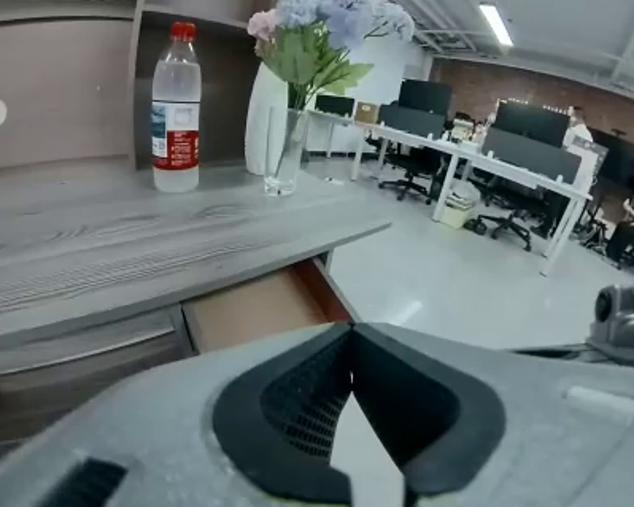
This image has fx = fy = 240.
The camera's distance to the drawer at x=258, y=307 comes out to 34.1 centimetres.
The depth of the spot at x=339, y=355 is 10.2 centimetres.
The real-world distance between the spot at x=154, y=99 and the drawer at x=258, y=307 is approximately 30.4 centimetres.
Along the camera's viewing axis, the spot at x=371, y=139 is 337.1 centimetres out.
